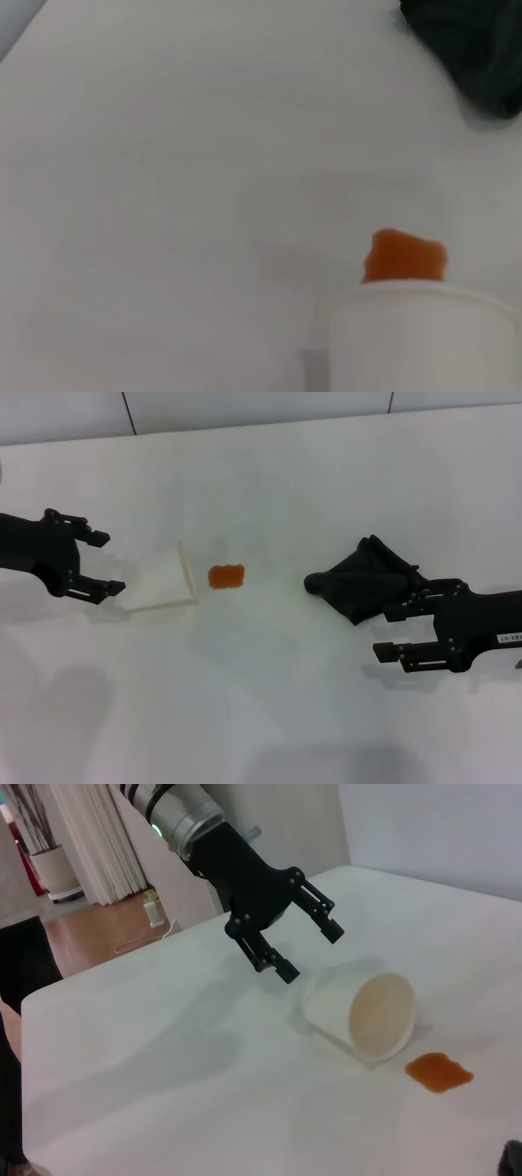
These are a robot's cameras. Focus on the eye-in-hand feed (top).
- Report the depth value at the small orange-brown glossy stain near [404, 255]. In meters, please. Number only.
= 0.321
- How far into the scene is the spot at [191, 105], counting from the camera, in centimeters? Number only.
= 40.4
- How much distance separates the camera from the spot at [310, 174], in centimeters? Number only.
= 36.0
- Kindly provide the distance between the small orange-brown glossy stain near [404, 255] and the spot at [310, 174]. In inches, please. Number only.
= 2.7
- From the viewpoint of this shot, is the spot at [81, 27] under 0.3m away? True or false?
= false
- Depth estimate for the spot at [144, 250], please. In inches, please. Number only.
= 13.5
